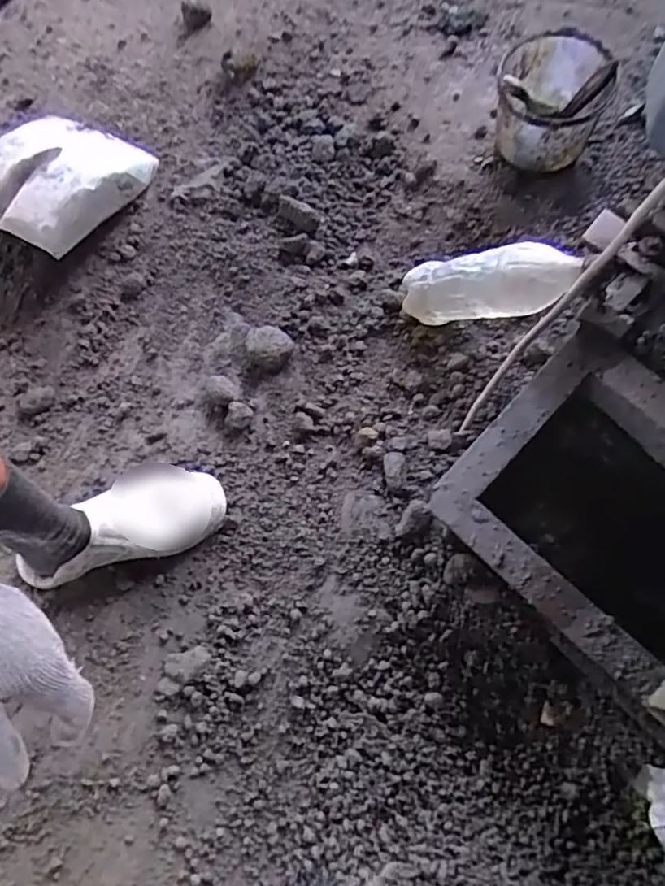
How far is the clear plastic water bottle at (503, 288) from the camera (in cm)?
73.2
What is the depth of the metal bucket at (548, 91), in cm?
81.4
